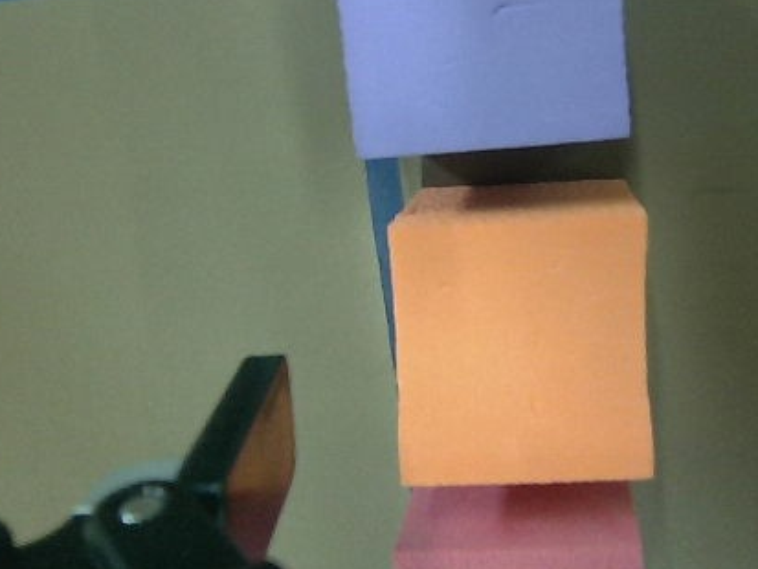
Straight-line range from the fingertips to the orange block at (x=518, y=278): 0.035 metres.
